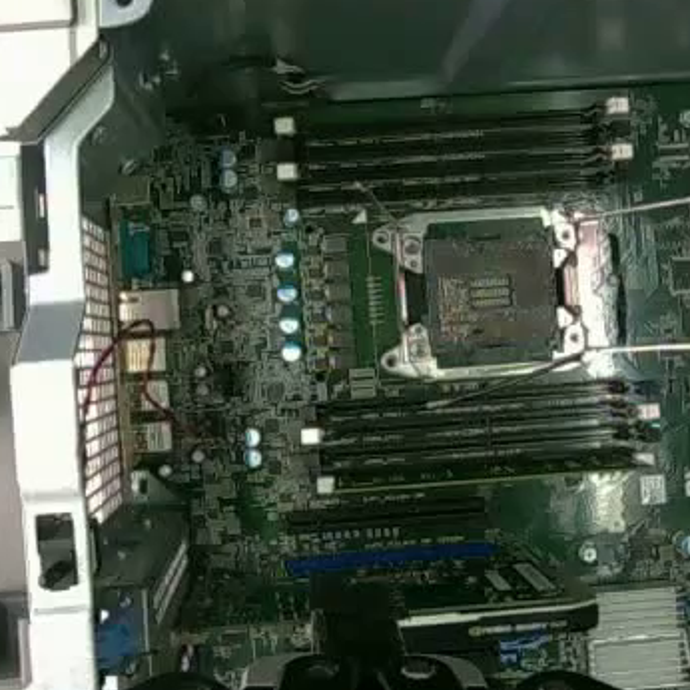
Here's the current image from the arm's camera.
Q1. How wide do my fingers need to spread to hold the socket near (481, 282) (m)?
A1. It measures about 0.058 metres.

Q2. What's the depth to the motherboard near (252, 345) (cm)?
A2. About 35.7 centimetres.

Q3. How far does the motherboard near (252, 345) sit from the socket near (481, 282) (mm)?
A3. They're about 107 millimetres apart.

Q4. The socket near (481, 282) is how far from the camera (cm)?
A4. The socket near (481, 282) sits about 35.8 centimetres away.

